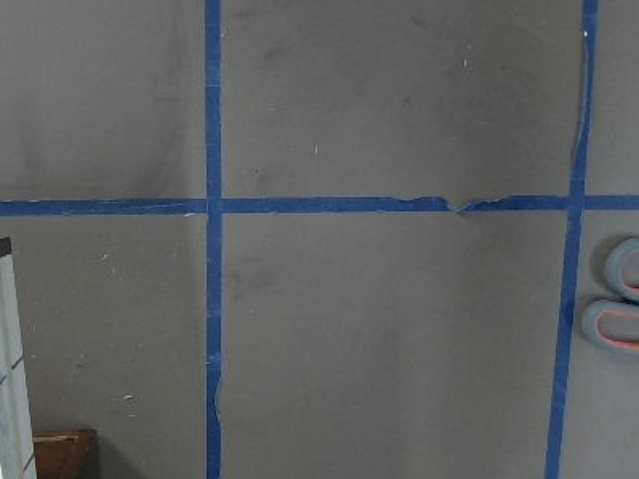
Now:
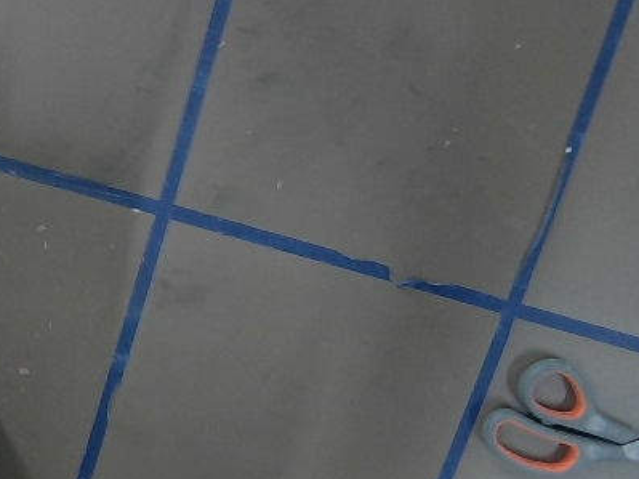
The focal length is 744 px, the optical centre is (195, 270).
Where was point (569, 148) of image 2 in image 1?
[585, 32]
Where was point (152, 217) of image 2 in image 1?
[205, 216]
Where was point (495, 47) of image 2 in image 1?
out of view
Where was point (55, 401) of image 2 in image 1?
[163, 416]
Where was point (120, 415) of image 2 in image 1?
[229, 412]
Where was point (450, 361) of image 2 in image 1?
[531, 269]
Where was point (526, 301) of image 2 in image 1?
[588, 192]
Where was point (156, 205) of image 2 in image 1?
[205, 204]
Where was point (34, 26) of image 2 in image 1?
[45, 71]
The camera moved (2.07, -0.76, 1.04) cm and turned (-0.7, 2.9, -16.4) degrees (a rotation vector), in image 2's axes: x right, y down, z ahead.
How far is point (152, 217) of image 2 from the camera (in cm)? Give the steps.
Same point in image 1: (205, 216)
Lens distortion: small
Corrected for the turn = (205, 216) rotated by (0.7, -2.9, 16.4) degrees = (184, 207)
Shift in x = 184 − 152 = 32 px
Pixels from centre = 184 − 195 = -11 px
Depth = (focal length × move right − pixels from centre × move ahead) / shift = (744 × 2.07 − (-11) × 1.04) / 32 = (1540.08 − (-11.44)) / 32 = 1551.52 / 32 = 48.5 cm
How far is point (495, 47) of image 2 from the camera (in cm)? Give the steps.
Same point in image 1: out of view, so can't triangulate
Estimated depth ≈ 45.9 cm
